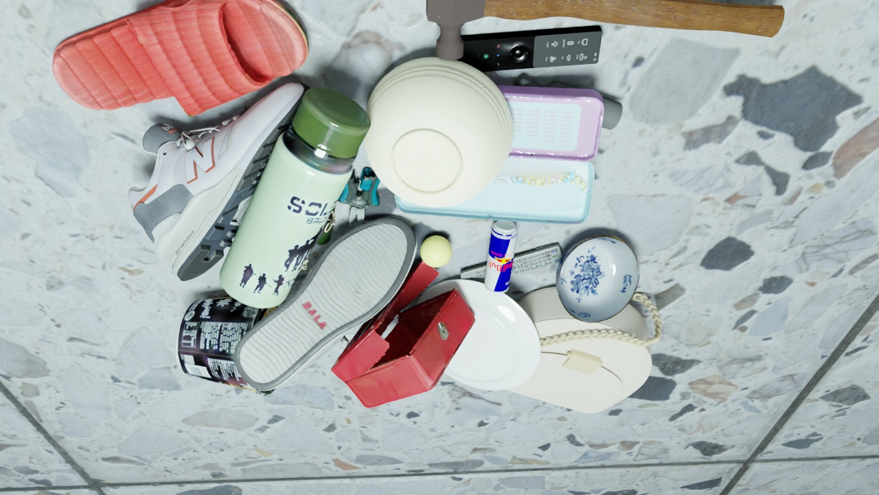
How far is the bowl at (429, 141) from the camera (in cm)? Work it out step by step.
Edges: (435, 57), (435, 207)
True size parallel to the image plane ≈ 14.4 cm
Size in the image = 207 − 57 = 150 px
Focal length ≈ 630 px
Depth = focal length × true size ÷ size in the image = 630 × 14.4 ÷ 150 = 60.5 cm
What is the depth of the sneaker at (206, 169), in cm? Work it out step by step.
Edges: (281, 86), (185, 280)
True size parallel to the image plane ≈ 22.1 cm
Size in the image = √((281 − 185)² + (280 − 86)²) = 216 px
Depth = focal length × true size ÷ size in the image = 630 × 22.1 ÷ 216 = 64.5 cm
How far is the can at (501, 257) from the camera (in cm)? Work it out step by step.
Edges: (505, 220), (496, 291)
True size parallel to the image plane ≈ 9.0 cm
Size in the image = √((505 − 496)² + (291 − 220)²) = 72 px
Depth = focal length × true size ÷ size in the image = 630 × 9.0 ÷ 72 = 78.8 cm
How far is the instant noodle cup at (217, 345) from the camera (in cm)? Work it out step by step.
Edges: (228, 296), (211, 381)
True size parallel to the image plane ≈ 11.6 cm
Size in the image = √((228 − 211)² + (381 − 296)²) = 87 px
Depth = focal length × true size ÷ size in the image = 630 × 11.6 ÷ 87 = 84.0 cm
